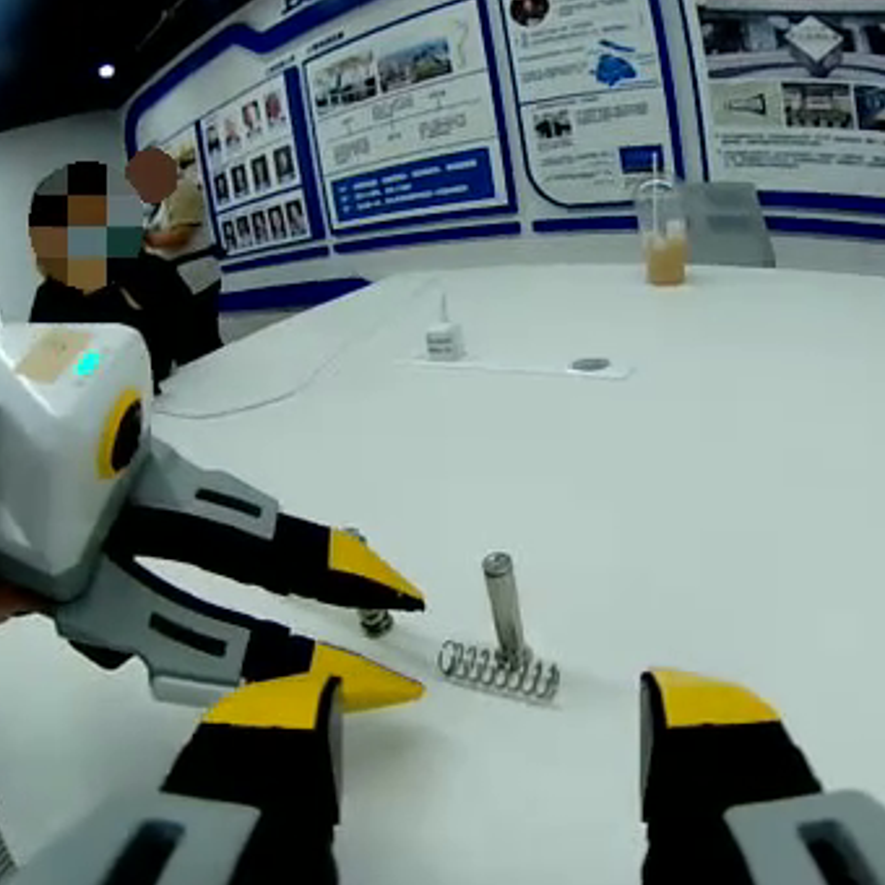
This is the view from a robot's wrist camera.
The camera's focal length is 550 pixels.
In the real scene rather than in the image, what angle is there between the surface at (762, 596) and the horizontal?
0 degrees.
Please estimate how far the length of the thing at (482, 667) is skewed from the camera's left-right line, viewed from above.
27 degrees.
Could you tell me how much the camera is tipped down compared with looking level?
26 degrees.
